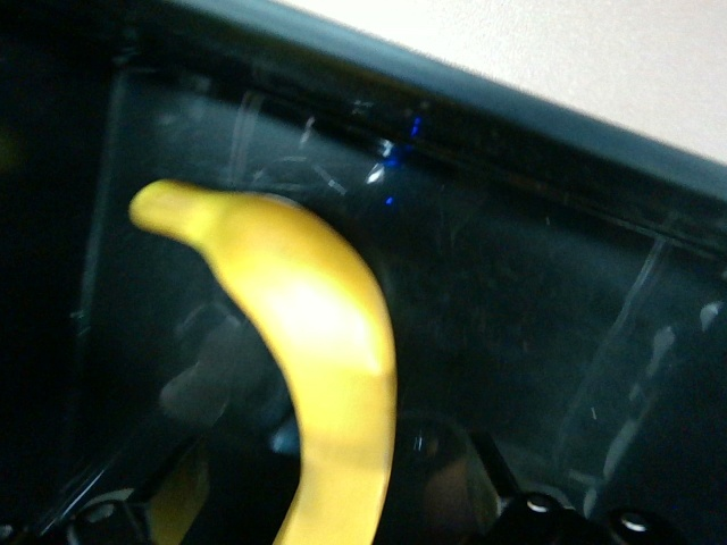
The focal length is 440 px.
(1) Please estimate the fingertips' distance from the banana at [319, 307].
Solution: It's 0.063 meters.
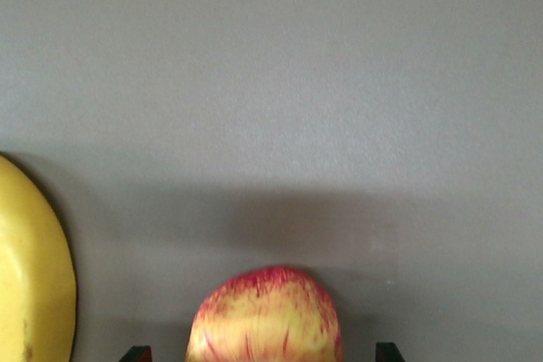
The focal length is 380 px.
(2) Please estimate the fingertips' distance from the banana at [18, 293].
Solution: It's 0.113 meters.
